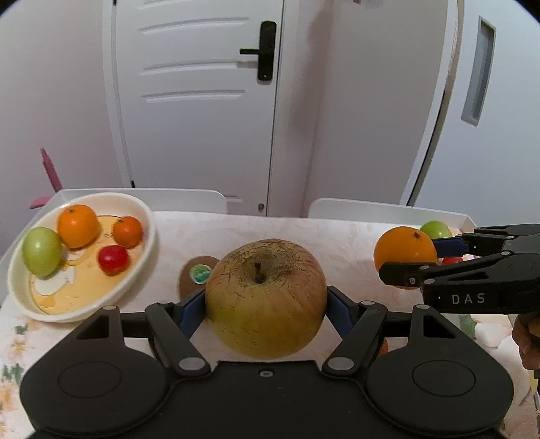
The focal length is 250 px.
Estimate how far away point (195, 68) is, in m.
0.896
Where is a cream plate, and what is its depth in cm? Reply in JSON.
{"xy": [149, 243], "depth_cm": 23.1}
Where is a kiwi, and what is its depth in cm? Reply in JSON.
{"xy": [196, 274], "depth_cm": 20.6}
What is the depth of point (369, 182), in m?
0.533
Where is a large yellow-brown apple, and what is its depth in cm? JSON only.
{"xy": [267, 287], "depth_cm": 11.7}
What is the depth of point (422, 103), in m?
0.303
